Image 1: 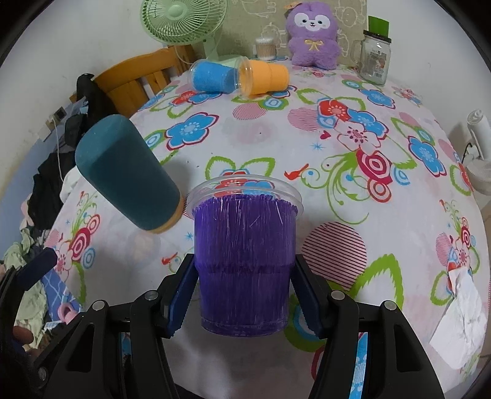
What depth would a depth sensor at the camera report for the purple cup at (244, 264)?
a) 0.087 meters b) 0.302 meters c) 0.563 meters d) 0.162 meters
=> a
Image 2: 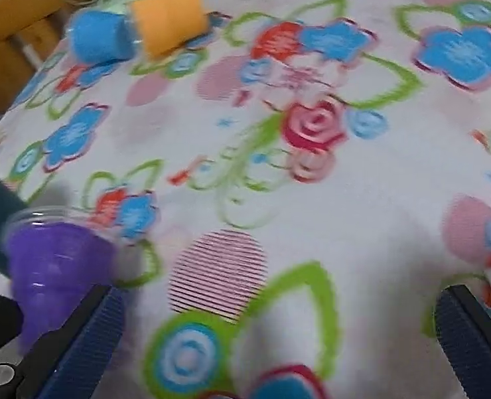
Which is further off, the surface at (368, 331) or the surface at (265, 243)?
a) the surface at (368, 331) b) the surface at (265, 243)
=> b
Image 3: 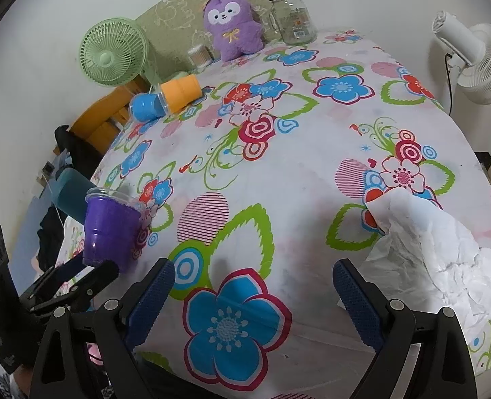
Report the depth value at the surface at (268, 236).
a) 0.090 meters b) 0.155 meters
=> b
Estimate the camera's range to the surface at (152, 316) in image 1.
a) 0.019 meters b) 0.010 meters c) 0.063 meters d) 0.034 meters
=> c
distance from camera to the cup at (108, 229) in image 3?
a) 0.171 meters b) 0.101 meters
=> a
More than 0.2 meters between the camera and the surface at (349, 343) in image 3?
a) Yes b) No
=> b
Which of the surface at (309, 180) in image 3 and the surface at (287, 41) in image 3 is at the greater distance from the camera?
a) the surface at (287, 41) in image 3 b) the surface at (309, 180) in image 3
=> a
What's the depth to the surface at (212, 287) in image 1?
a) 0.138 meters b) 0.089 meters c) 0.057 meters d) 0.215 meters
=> b
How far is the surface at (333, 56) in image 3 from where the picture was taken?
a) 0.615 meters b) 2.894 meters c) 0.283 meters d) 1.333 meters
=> c
